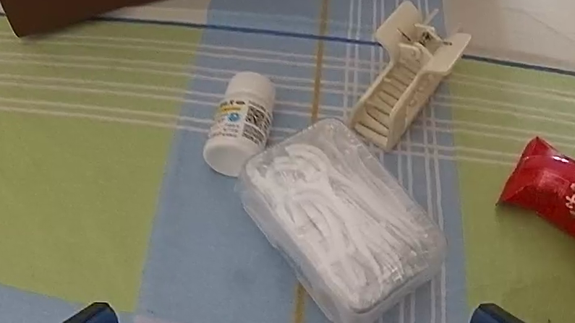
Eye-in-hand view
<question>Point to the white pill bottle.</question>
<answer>241,123</answer>
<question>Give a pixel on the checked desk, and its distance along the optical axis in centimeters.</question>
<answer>2,181, 25 cm</answer>
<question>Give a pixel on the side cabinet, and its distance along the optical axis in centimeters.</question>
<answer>no side cabinet visible</answer>
